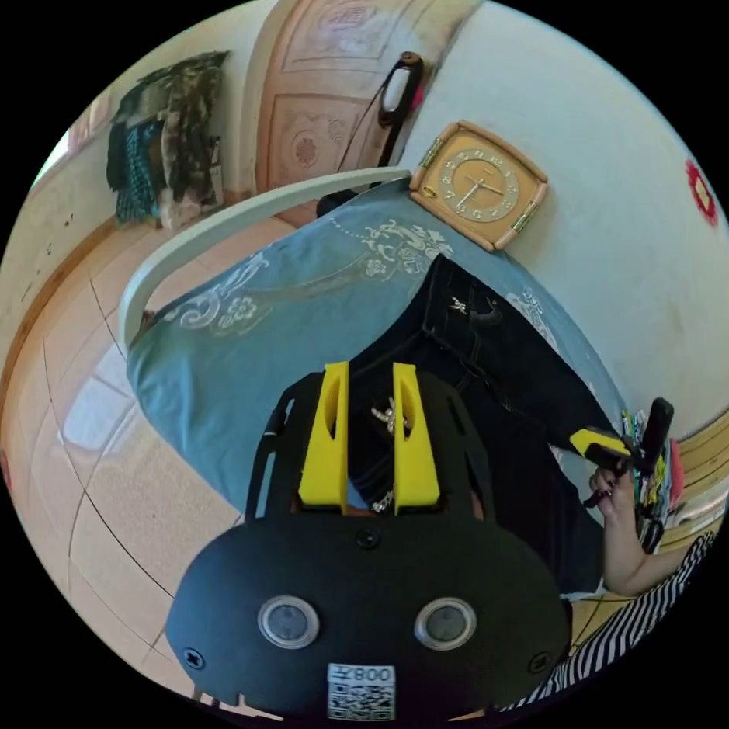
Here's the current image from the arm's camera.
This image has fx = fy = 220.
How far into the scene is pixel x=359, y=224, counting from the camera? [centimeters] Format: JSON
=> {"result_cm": 40.4}
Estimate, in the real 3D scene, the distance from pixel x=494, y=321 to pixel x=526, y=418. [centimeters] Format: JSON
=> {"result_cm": 19.6}
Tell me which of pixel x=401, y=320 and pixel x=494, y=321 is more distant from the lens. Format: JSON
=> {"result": "pixel x=494, y=321"}
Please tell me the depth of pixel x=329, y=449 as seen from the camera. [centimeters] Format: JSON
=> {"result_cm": 7.4}
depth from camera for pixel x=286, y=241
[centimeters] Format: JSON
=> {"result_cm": 32.5}
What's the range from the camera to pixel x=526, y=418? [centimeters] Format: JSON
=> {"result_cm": 29.4}
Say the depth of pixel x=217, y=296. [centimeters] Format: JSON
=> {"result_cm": 24.3}
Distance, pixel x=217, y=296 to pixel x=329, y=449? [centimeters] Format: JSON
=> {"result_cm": 27.6}
